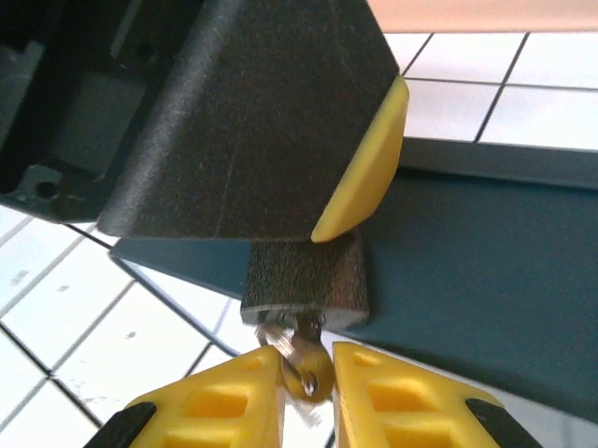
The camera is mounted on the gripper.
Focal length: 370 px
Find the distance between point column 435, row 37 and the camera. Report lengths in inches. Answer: Roughly 16.8 inches from the viewpoint.
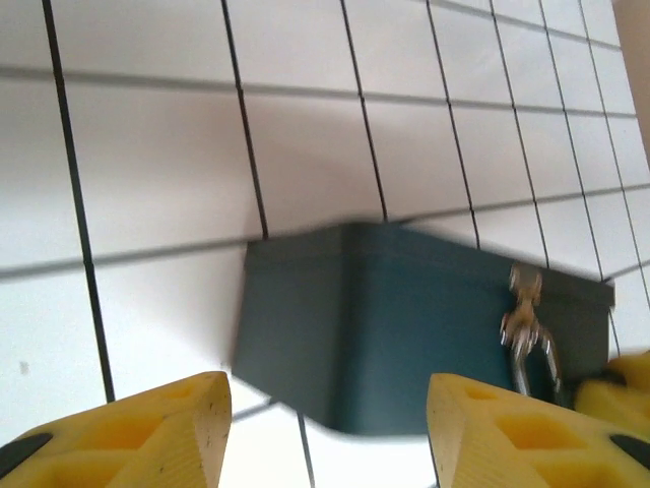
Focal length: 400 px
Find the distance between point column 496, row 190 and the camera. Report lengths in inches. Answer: Roughly 15.0 inches from the viewpoint.
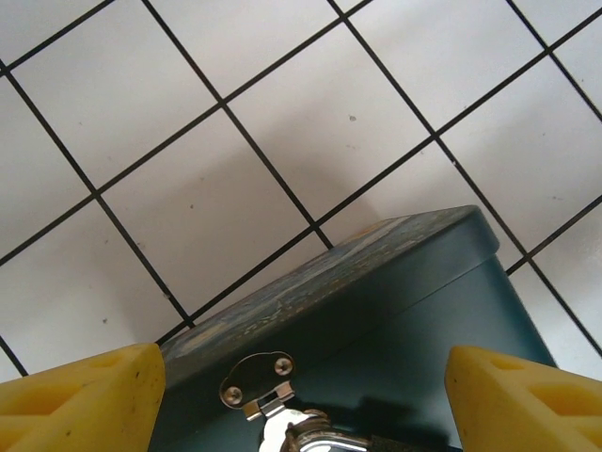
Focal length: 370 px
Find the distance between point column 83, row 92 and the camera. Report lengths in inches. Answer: Roughly 9.4 inches from the viewpoint.
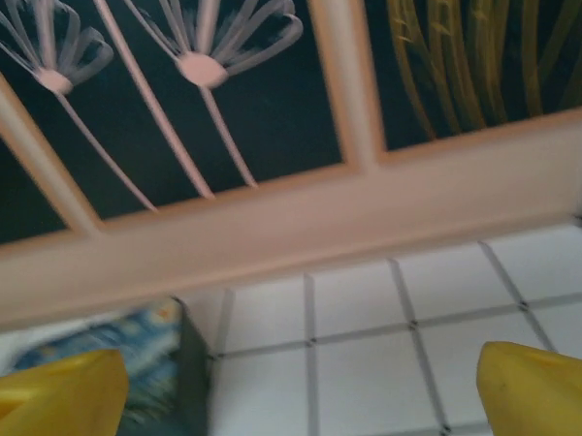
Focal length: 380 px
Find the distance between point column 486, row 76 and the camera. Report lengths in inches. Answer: Roughly 14.5 inches from the viewpoint.
